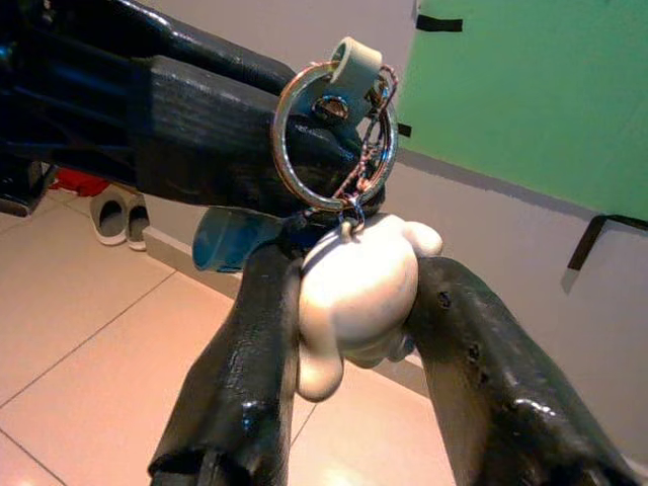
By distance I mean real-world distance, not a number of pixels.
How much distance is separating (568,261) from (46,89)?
2.254 feet

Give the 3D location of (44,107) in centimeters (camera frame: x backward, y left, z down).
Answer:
(-7.6, 5.2, -2.5)

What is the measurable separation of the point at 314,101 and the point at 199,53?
0.026 metres

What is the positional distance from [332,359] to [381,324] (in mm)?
12

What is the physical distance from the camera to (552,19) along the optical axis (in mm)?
477

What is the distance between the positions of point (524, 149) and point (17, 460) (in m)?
1.047

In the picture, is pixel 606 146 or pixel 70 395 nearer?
pixel 606 146

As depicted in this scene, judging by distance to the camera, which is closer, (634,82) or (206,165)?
(206,165)

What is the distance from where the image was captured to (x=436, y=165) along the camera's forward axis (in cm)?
63.6

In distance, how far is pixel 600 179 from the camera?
0.534 metres

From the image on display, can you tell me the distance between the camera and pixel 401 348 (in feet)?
0.304

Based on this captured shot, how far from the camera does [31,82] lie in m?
0.074

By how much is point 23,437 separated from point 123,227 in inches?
22.15

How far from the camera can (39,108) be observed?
0.076 meters

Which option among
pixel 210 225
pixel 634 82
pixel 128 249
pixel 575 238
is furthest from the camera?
pixel 128 249

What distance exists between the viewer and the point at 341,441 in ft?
2.702

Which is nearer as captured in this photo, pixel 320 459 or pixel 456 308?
pixel 456 308

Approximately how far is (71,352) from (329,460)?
2.006ft

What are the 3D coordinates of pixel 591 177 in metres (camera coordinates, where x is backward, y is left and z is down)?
(-0.539, -0.361, -0.082)

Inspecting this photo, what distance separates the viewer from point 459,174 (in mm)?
626

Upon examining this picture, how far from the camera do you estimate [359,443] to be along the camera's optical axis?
2.697 ft

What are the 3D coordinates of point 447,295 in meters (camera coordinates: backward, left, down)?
(-0.077, -0.024, 0.011)

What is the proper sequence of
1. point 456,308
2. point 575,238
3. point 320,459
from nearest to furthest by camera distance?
point 456,308 < point 575,238 < point 320,459
